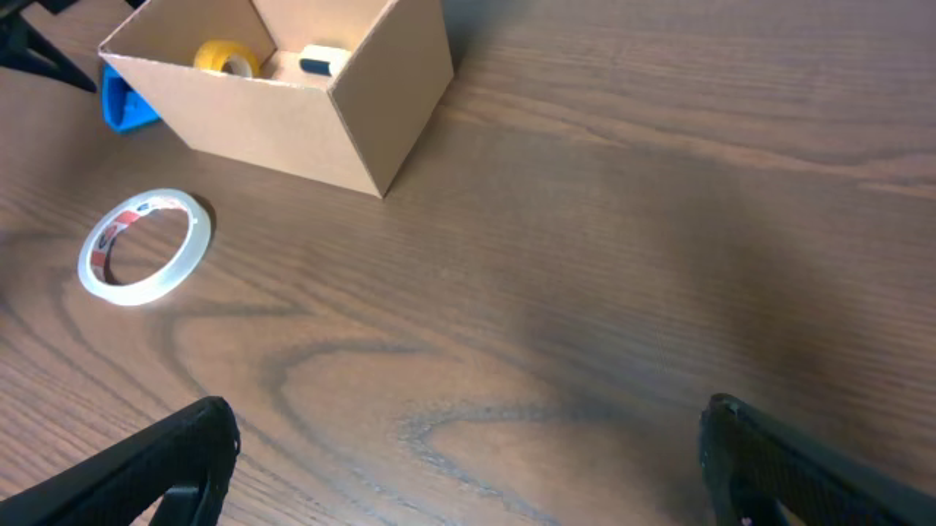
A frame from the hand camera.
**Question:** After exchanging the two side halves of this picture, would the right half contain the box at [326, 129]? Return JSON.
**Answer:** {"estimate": "yes"}

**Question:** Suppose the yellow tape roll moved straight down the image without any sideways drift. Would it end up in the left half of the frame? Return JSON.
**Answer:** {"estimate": "yes"}

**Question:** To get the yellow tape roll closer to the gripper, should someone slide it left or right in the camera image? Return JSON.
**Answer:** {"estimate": "right"}

